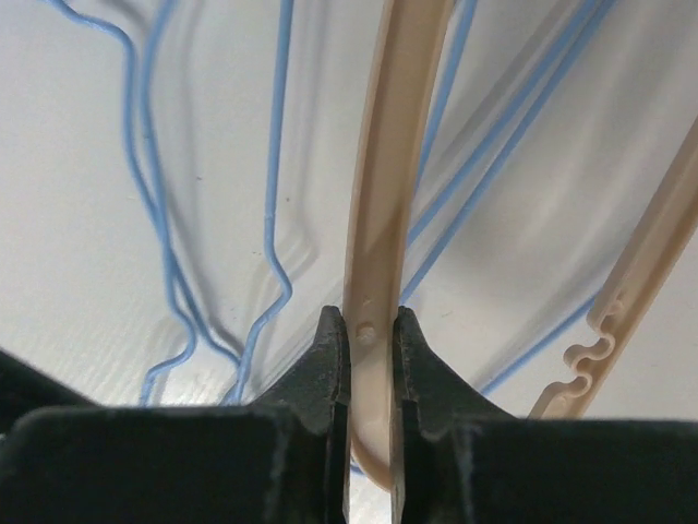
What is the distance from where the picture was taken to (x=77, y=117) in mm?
199

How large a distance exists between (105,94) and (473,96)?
149mm

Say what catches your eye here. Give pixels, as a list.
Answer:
- tan wooden hanger (390,164)

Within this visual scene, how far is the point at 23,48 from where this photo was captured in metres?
0.19

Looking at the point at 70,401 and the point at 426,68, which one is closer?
the point at 426,68

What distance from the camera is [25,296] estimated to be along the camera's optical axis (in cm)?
22.3

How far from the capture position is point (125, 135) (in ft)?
0.66

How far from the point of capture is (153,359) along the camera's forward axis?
8.90 inches

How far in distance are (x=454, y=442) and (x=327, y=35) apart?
7.14 inches

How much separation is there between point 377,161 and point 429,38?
34 mm

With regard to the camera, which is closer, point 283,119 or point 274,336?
point 283,119

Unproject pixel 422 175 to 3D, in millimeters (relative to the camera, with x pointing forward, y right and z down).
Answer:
(193, 31, -36)

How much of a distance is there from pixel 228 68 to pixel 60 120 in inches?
2.92

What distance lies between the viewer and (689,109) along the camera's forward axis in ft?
0.58

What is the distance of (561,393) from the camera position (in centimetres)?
20.3

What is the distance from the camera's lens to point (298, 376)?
91mm

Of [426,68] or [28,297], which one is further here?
[28,297]

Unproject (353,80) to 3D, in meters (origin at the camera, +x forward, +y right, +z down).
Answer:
(0.186, 0.002, -0.072)
